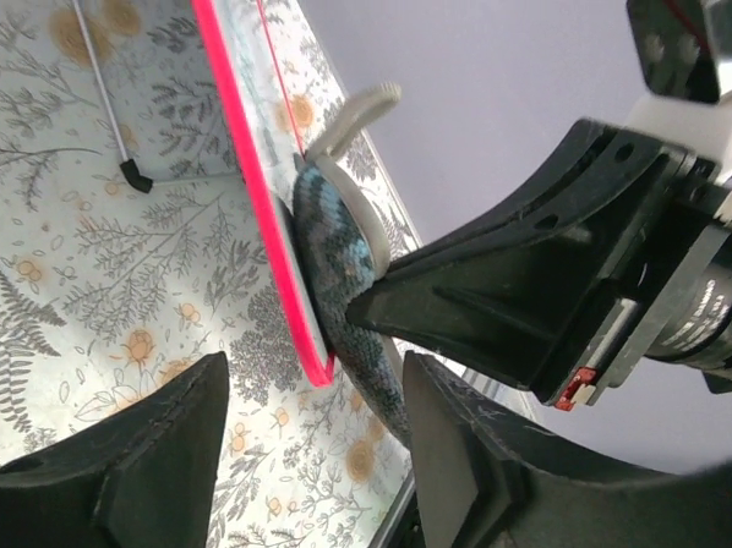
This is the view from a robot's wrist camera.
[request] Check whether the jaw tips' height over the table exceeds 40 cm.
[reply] no
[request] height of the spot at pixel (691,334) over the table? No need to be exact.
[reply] 30 cm
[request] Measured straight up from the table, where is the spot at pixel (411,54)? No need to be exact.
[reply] 5 cm
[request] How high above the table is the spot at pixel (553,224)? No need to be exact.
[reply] 27 cm
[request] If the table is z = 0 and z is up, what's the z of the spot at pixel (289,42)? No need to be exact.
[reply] 0 cm
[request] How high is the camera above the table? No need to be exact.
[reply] 33 cm
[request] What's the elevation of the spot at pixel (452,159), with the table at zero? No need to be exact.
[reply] 4 cm
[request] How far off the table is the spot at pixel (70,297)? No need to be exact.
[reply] 0 cm
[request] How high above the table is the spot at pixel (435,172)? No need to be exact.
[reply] 2 cm
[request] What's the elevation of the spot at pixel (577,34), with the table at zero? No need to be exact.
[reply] 20 cm
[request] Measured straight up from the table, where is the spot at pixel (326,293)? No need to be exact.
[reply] 20 cm
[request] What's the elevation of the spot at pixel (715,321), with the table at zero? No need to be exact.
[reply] 30 cm
